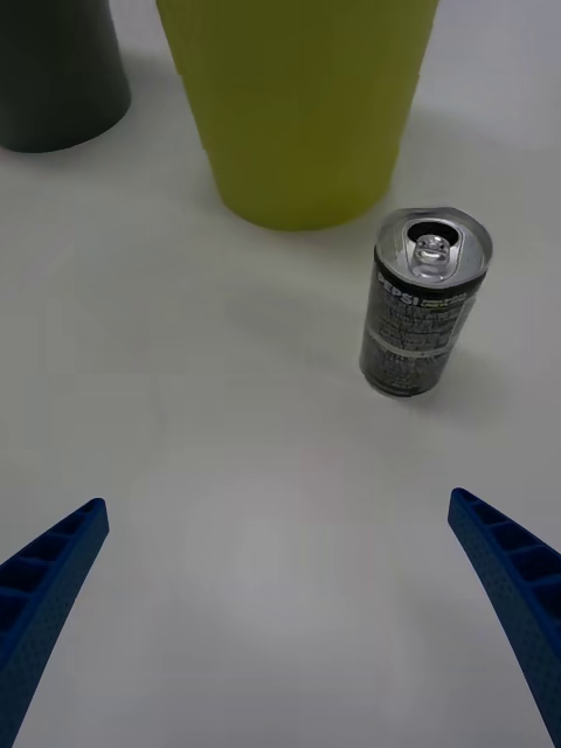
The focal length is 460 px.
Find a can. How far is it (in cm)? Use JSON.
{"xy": [422, 310], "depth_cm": 21.0}
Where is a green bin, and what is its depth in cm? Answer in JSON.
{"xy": [297, 104], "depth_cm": 27.4}
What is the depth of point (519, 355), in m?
0.289
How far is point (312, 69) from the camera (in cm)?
25.5
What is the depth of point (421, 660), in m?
0.201
